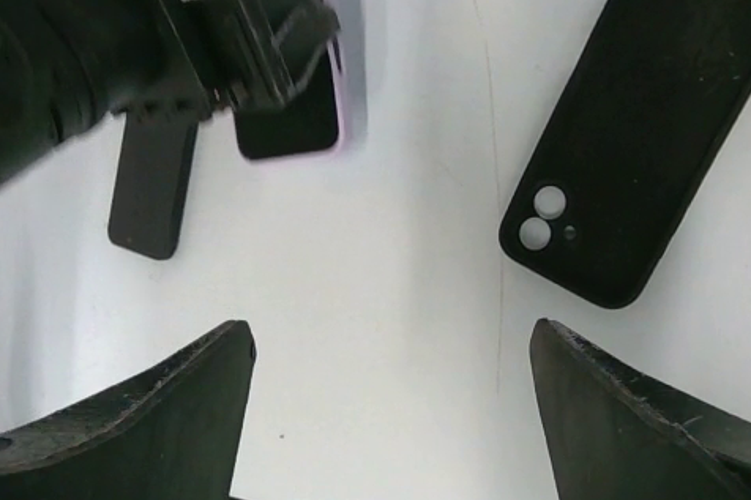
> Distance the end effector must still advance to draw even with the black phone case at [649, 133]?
about 141 millimeters
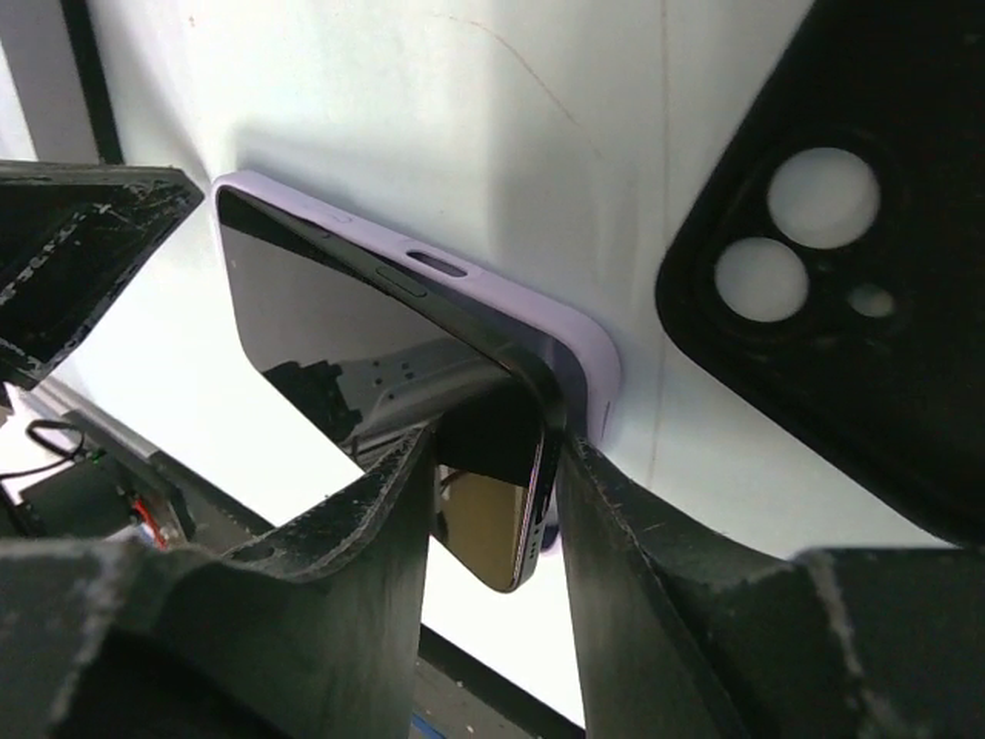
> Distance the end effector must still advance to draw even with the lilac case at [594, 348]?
about 7 millimeters
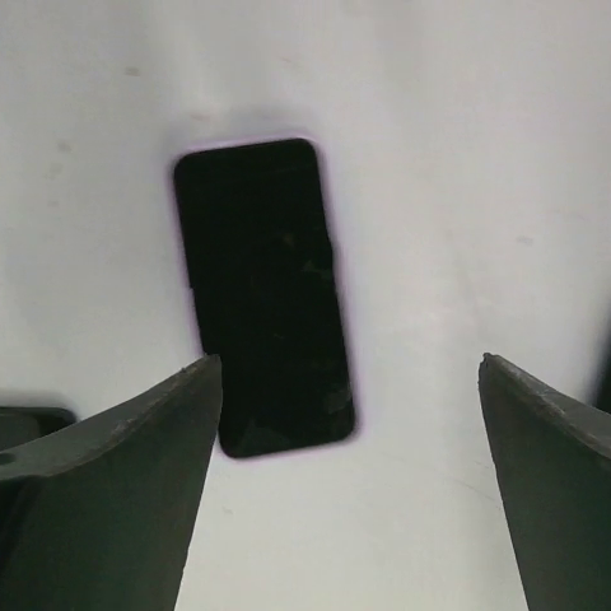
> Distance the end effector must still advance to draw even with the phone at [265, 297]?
about 69 millimeters
